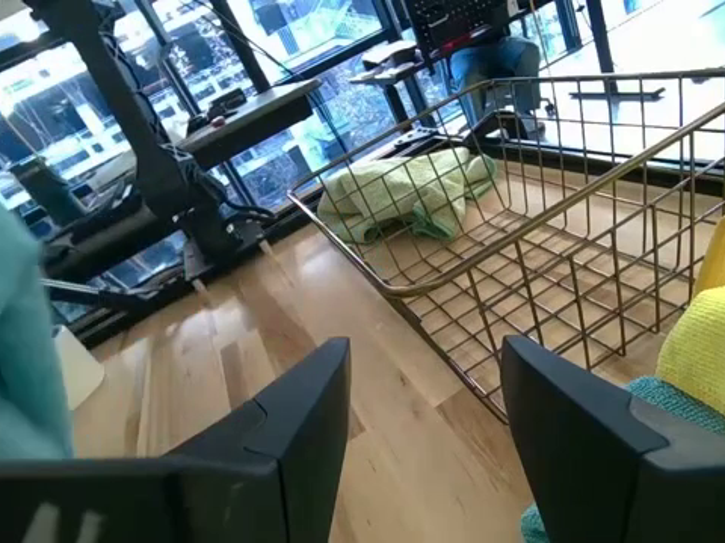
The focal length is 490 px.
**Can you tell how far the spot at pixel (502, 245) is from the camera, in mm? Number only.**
200

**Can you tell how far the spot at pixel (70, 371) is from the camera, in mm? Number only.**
545

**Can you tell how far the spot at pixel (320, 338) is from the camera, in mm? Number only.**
446

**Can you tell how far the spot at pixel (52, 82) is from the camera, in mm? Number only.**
3029

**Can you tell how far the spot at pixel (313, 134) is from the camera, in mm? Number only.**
3536

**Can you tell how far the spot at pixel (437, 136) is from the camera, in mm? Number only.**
795

